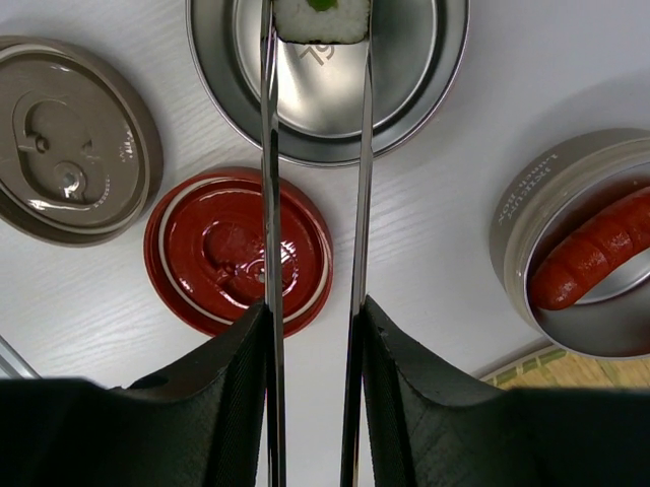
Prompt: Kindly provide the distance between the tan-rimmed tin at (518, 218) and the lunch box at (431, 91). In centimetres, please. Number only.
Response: 7.8

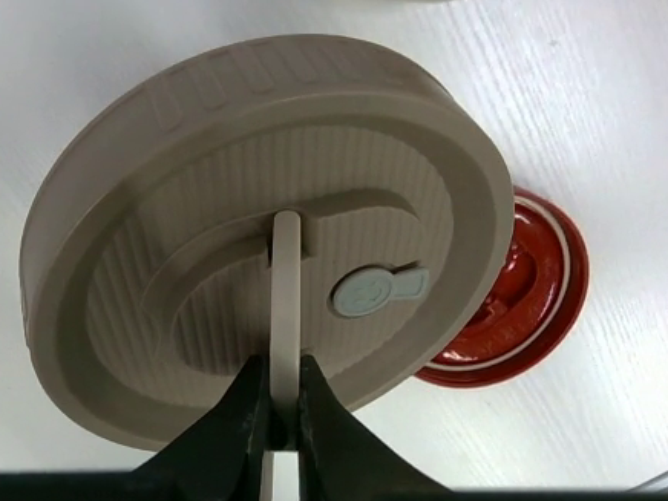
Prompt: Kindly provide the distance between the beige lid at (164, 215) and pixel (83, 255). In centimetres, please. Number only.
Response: 1.6

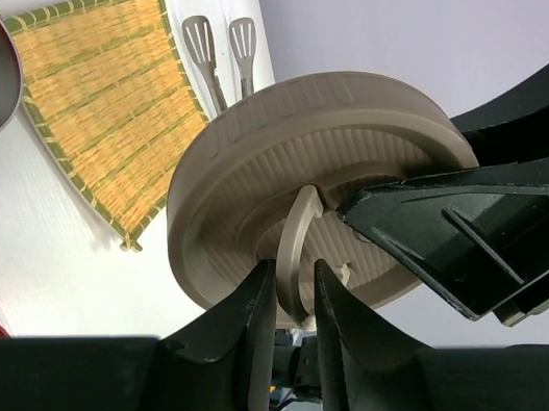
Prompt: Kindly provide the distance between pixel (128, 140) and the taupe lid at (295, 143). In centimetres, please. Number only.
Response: 34.5

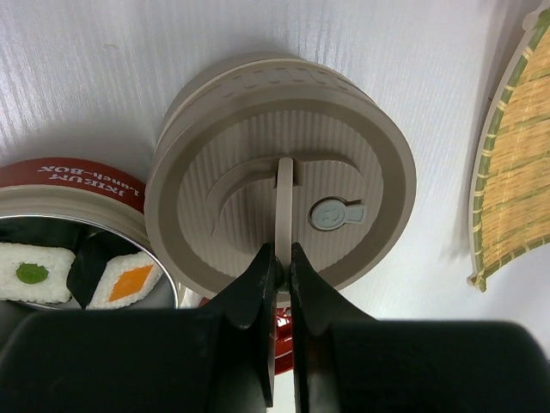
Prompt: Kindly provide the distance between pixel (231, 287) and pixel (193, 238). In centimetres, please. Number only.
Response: 5.7

